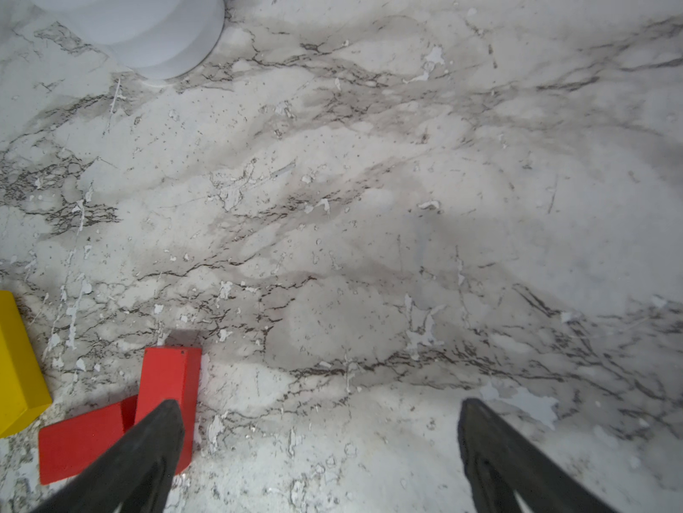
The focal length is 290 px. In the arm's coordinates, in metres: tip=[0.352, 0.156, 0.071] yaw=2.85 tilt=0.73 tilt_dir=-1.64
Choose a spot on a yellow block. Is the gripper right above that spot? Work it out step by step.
Yellow block: at (7, 369)
Going straight down, the gripper lands at: (336, 384)
Offset right in the picture ≈ -0.213 m
Offset up in the picture ≈ 0.002 m
Picture right, in the arm's axes = (cos(yaw), sin(yaw)) = (cos(2.85), sin(2.85)) = (-0.958, 0.287)
Picture up, in the arm's axes = (-sin(yaw), cos(yaw)) = (-0.287, -0.958)
Move = offset right × picture right + offset up × picture up = -0.213 × (-0.958, 0.287) + 0.002 × (-0.287, -0.958) = (0.203, -0.063) m
Target = tip + move = (0.352, 0.156) + (0.203, -0.063) = (0.555, 0.093) m
Distance to move = √(0.203² + (-0.063)²) = 0.213 m
Lined up (within 0.02 m)? 0.213 ≥ 0.02, so no
